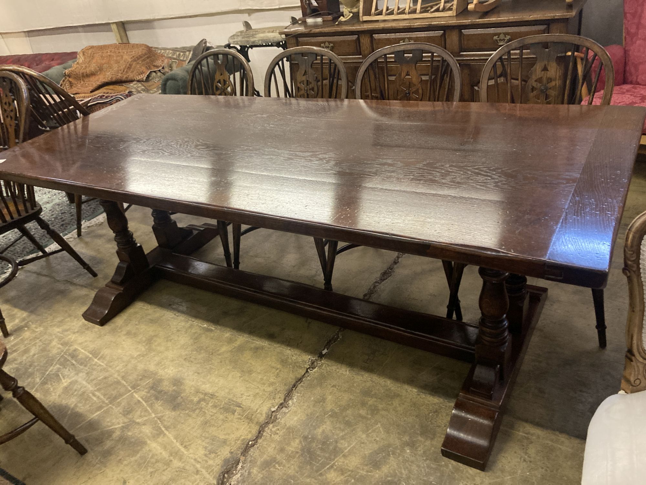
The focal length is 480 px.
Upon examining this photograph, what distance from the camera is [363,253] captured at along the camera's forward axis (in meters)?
2.42

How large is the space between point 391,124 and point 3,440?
1555 millimetres

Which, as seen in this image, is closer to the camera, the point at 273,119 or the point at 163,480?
the point at 163,480

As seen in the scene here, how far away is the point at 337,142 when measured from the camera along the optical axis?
157 centimetres

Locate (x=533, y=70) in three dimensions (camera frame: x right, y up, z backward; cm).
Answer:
(89, 73, -203)

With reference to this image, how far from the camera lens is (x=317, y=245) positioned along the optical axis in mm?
2002

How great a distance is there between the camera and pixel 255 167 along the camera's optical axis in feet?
4.79

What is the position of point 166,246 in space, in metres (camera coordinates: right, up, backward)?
(-0.80, -0.02, -2.47)

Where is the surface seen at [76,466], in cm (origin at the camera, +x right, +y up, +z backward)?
(-78, -71, -153)

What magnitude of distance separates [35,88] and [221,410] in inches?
76.6

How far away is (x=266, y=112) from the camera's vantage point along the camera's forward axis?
200 cm

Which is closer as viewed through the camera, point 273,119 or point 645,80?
point 273,119

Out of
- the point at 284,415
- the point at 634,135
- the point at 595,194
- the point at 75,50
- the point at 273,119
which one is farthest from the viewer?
the point at 75,50

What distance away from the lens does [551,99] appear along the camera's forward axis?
251 centimetres

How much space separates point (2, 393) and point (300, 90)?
6.09ft

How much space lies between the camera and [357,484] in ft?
4.44

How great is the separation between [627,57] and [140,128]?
8.63ft

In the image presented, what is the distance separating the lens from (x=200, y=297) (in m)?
2.25

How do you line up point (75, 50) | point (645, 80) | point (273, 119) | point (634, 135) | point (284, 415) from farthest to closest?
point (75, 50) > point (645, 80) > point (273, 119) > point (284, 415) > point (634, 135)

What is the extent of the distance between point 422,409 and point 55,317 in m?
1.71

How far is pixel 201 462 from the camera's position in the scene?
1.48 m

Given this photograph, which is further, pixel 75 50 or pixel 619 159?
pixel 75 50

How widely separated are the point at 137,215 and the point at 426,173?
91.5 inches
